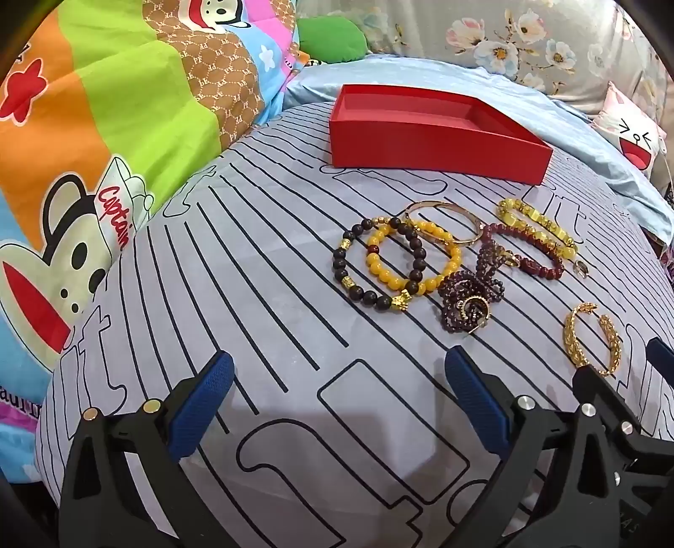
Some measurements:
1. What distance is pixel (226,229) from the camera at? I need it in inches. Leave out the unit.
7.4
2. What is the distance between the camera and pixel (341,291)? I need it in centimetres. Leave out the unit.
14.9
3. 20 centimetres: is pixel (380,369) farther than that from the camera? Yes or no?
No.
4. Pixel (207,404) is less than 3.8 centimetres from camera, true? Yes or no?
No.
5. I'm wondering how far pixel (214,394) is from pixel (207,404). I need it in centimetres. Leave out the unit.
0.8
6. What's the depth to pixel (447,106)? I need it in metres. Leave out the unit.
0.355
